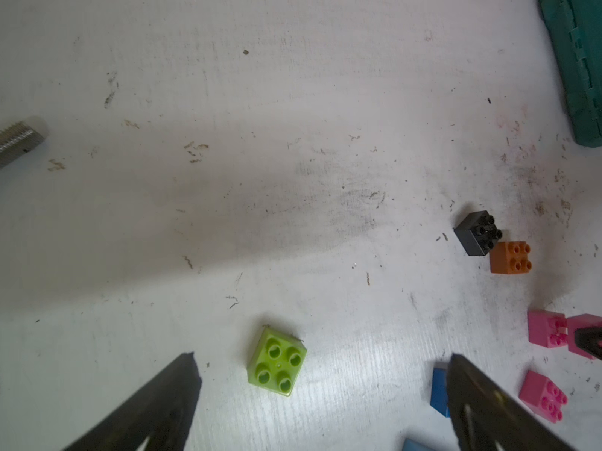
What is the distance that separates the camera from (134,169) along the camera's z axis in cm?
18.7

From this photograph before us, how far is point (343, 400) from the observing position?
0.673ft

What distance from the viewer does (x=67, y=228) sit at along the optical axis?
175 millimetres

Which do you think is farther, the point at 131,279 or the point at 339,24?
the point at 339,24

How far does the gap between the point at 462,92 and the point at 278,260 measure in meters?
0.27

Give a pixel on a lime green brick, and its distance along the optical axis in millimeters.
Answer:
[277,361], 177 millimeters

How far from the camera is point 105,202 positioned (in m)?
0.18

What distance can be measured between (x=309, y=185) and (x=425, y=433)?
0.774ft

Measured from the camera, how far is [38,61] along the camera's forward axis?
18.0 cm

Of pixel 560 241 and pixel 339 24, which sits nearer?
pixel 339 24

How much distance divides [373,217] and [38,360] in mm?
248

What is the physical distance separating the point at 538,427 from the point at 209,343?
7.15 inches

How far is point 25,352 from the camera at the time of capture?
16.4 cm

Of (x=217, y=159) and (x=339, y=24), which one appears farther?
(x=339, y=24)

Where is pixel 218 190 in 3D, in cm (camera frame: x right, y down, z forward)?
(-6.2, -2.5, 19.8)

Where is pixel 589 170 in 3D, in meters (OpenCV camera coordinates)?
(0.400, -0.071, 0.314)

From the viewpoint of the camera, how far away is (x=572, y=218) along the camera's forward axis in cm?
29.7

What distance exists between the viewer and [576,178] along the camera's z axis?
0.31 meters
